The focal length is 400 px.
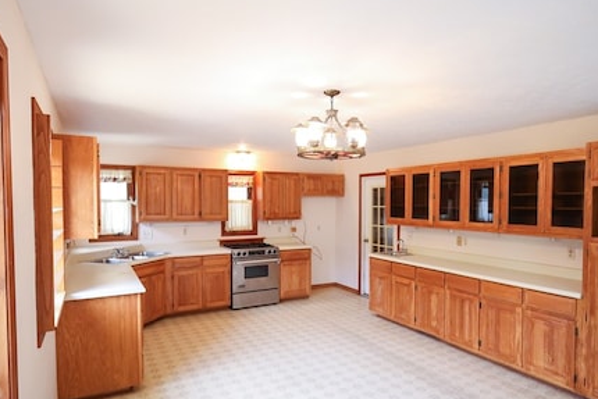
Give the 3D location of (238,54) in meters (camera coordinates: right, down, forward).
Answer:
(-0.34, -0.81, 2.30)

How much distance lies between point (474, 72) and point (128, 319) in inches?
129

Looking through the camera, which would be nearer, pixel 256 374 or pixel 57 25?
pixel 57 25

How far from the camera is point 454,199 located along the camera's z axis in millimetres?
4628

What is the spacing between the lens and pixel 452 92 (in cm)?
295

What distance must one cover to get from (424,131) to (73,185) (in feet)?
11.6

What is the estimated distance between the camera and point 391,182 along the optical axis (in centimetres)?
561

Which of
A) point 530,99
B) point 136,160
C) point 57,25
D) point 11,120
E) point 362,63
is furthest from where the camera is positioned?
point 136,160

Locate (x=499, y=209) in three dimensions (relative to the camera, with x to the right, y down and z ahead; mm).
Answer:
(2094, 106, 4062)

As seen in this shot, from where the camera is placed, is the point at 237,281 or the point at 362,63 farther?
the point at 237,281

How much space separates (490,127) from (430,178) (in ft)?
3.03

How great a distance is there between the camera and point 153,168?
577 centimetres

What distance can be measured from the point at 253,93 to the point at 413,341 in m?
3.33

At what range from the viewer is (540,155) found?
12.1ft

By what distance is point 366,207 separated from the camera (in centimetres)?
679

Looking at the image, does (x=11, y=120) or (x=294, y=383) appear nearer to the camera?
(x=11, y=120)

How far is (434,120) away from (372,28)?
7.38 ft

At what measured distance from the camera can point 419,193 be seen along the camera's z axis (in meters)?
5.11

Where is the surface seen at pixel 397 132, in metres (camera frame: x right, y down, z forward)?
(1.16, -0.78, 4.68)

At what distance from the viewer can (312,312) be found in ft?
19.0

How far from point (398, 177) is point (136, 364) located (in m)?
3.85

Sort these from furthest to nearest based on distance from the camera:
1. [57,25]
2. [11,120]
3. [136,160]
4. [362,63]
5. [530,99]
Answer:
[136,160]
[530,99]
[362,63]
[57,25]
[11,120]

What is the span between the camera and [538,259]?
159 inches
